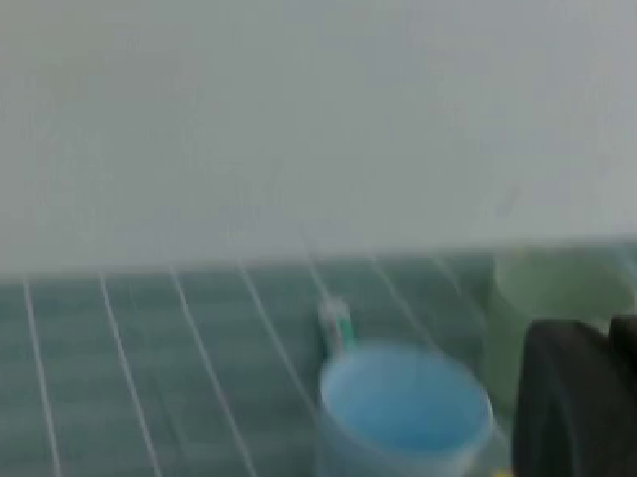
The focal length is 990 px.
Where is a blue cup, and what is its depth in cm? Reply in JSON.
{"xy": [405, 422], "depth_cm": 48.1}
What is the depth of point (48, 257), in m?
0.67
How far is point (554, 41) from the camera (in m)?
0.68
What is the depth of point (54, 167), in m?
0.63
